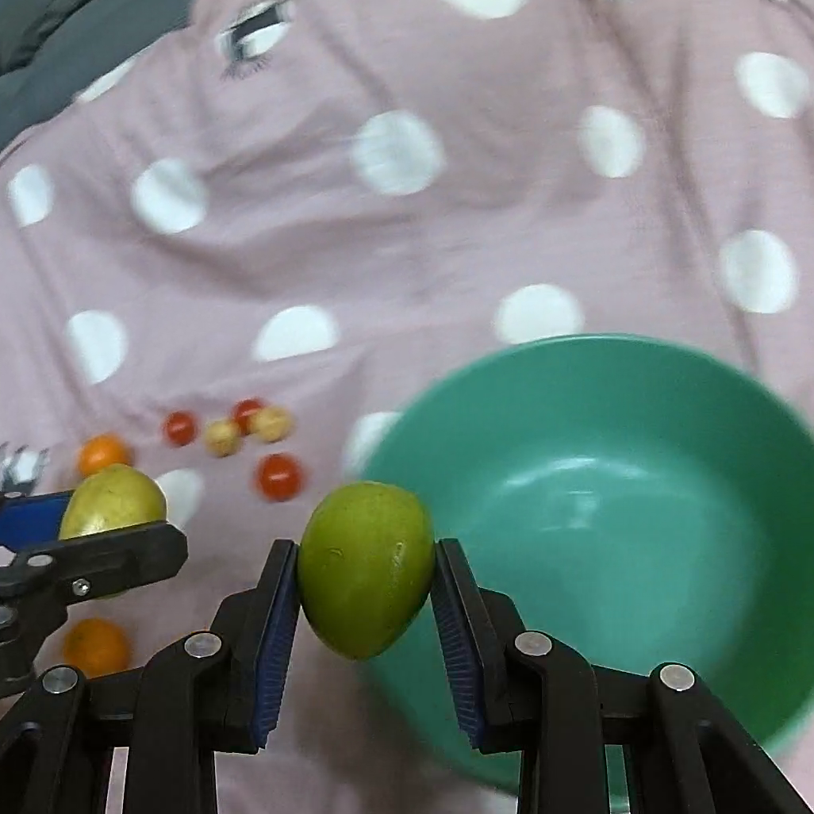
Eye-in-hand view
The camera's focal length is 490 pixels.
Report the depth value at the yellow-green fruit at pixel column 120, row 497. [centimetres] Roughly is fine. I'd estimate 14 centimetres.
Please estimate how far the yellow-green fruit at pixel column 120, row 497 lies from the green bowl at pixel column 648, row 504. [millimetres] I get 241 millimetres.
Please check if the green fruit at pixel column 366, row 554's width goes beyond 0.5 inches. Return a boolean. True
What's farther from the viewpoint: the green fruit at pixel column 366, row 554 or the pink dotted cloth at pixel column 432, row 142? I'd go with the pink dotted cloth.
